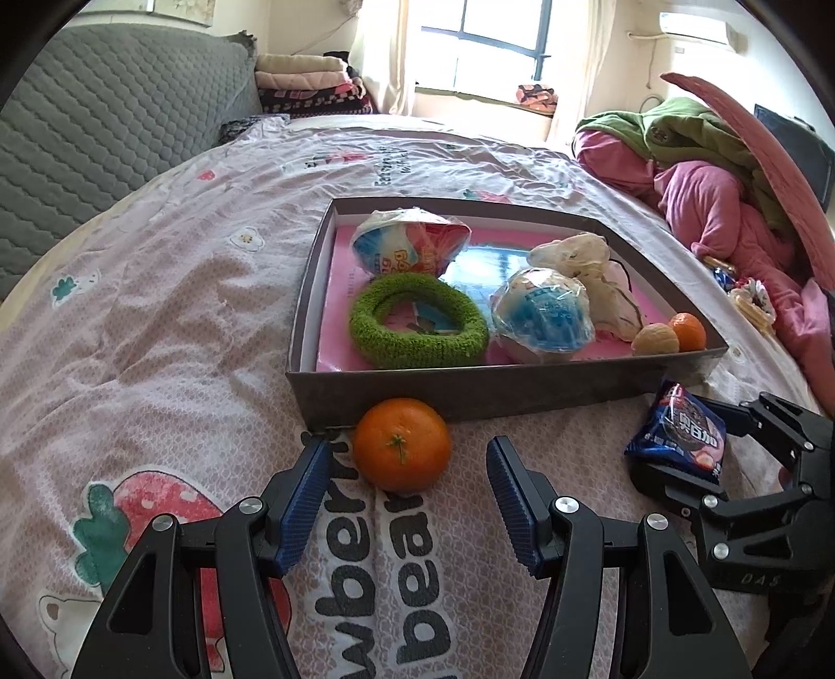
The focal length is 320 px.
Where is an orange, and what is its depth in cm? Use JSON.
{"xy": [401, 439], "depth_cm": 11.2}
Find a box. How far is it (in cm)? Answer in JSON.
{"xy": [479, 392], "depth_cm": 13.7}
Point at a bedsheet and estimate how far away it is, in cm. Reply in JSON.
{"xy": [146, 390], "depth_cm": 13.8}
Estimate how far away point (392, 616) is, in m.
0.085
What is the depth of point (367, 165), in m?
0.436
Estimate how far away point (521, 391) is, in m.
0.141
